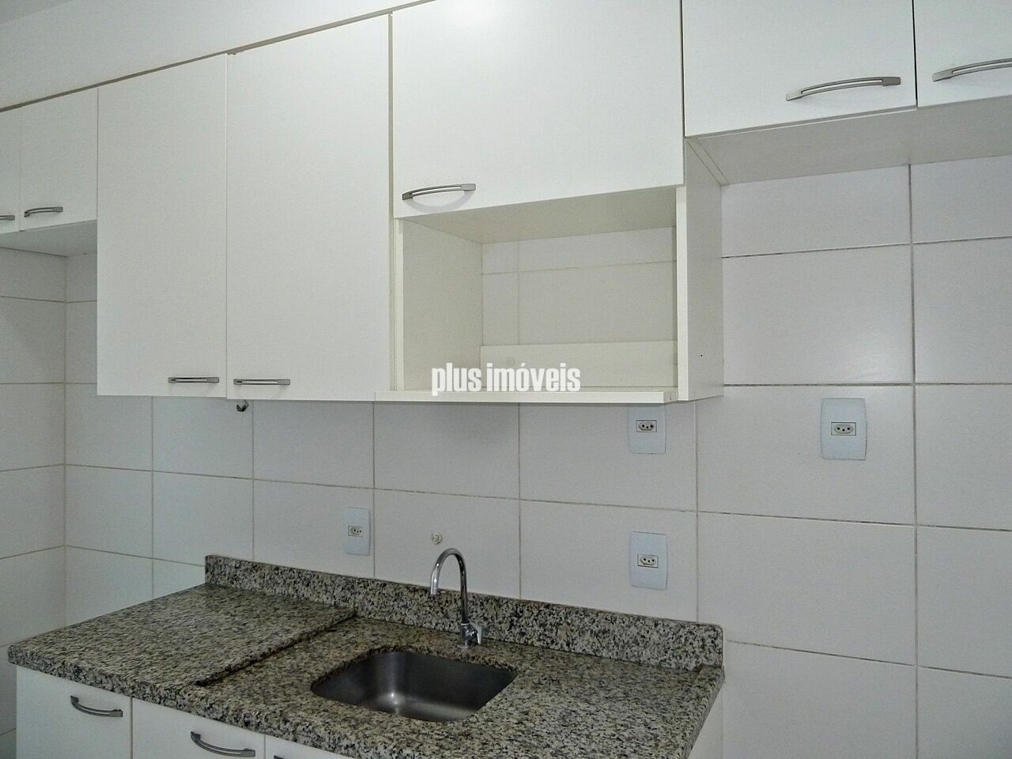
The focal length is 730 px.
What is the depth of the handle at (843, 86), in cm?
110.8
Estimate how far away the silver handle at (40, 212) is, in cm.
179.9
